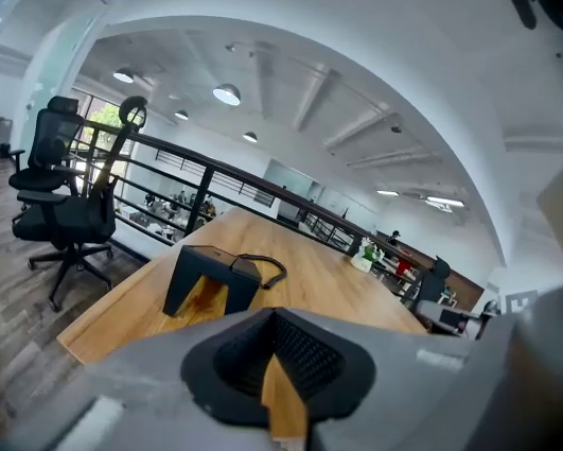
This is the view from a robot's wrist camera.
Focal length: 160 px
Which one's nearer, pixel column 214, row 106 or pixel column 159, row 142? pixel column 159, row 142
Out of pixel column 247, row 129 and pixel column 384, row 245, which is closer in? pixel column 384, row 245
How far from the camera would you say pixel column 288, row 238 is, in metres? 0.87
